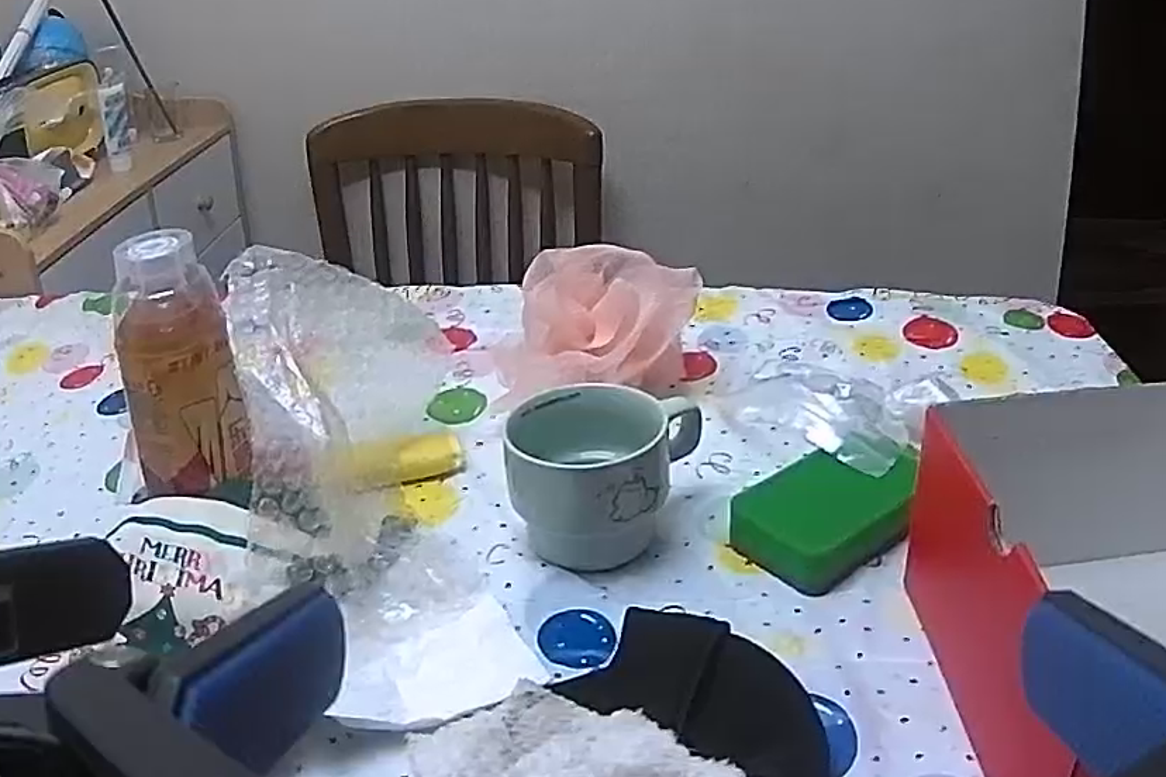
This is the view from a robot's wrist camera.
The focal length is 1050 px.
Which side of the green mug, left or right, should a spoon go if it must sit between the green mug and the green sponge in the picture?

Right.

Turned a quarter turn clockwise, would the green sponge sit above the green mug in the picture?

No.

